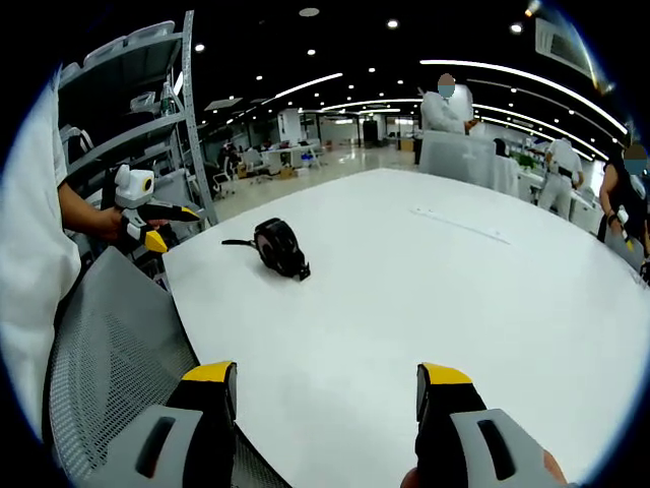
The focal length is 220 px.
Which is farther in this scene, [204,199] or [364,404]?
[204,199]

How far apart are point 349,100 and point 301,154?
256.3cm

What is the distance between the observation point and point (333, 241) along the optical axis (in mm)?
427

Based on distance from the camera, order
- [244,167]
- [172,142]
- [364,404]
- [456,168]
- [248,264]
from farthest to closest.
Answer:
[244,167] → [172,142] → [456,168] → [248,264] → [364,404]

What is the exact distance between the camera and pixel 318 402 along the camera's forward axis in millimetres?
173

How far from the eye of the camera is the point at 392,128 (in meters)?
5.086

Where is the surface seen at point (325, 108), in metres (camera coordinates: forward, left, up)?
(5.146, 0.082, 4.341)

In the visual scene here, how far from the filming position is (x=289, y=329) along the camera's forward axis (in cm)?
25.4

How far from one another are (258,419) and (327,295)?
18.9 cm

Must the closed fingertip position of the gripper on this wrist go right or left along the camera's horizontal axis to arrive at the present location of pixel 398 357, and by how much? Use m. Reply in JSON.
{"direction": "right", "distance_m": 0.072}

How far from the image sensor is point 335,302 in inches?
11.32

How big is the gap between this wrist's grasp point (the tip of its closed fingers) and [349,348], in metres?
0.109

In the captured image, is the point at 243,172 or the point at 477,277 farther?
the point at 243,172

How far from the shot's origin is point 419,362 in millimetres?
197

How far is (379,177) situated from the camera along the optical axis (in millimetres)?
852

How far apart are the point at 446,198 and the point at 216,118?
651.5 cm

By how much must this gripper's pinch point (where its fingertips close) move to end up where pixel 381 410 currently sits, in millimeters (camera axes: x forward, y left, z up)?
(34, -45, -80)

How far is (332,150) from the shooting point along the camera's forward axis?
17.850ft

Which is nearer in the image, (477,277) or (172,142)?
(477,277)

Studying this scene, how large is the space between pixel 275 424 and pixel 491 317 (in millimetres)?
289

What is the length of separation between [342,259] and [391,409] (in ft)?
0.839

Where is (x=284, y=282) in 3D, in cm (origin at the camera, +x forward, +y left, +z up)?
(33.6, 6.9, -3.8)

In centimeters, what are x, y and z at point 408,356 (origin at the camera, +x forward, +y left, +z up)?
(20.5, -8.7, -10.7)

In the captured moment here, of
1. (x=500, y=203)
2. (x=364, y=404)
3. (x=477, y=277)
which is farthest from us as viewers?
(x=500, y=203)

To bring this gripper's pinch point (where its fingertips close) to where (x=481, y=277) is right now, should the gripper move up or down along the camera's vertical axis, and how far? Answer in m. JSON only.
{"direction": "up", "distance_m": 0.030}

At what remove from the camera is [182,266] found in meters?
0.411

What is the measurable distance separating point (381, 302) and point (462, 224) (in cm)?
33.9
